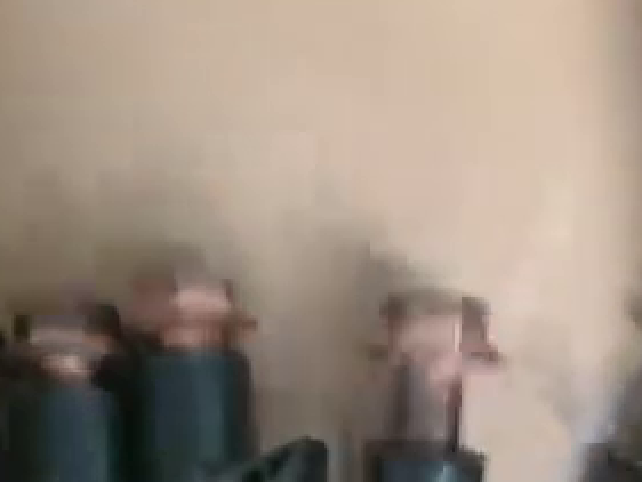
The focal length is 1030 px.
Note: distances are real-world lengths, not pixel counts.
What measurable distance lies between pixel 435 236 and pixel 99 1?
0.071 meters

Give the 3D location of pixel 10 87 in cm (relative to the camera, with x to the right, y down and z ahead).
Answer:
(-5.2, -2.6, 18.1)

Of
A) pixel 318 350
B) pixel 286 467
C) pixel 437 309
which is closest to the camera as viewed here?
pixel 286 467

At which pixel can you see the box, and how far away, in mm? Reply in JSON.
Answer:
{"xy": [275, 99], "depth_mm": 177}

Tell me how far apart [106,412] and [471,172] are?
70mm

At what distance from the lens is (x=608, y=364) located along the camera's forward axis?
163 millimetres

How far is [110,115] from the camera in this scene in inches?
7.03

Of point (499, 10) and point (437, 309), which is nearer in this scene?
point (437, 309)

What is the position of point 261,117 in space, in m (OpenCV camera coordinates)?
(-0.010, -0.021, 0.177)

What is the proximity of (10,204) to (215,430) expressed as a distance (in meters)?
0.056

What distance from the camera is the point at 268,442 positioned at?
0.538 ft

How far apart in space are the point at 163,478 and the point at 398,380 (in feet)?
0.119

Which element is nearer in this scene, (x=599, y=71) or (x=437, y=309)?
(x=437, y=309)

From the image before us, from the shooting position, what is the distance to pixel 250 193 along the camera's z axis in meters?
0.174

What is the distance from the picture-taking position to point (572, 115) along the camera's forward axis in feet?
0.567

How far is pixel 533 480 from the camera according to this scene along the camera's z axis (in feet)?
0.525

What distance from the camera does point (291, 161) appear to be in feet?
0.573

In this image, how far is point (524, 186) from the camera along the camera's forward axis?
17.1 centimetres
